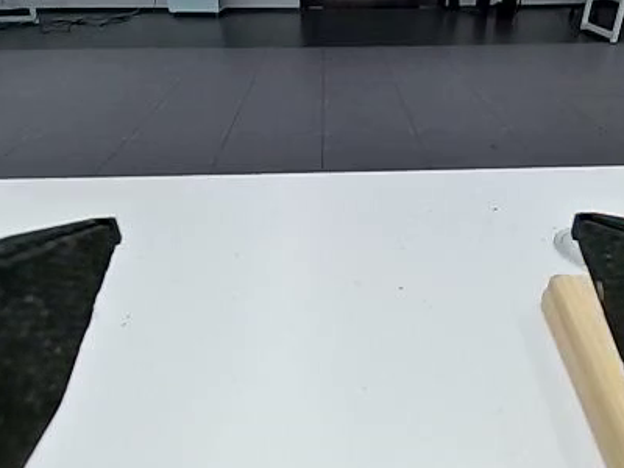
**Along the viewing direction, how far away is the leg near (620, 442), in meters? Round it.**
0.20 m

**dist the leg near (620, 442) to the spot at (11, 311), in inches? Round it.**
9 in

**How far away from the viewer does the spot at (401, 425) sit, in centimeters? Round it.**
24 cm

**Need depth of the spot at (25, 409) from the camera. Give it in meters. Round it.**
0.08 m

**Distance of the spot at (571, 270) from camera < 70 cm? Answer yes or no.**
Yes

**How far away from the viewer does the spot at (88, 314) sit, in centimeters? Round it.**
10 cm

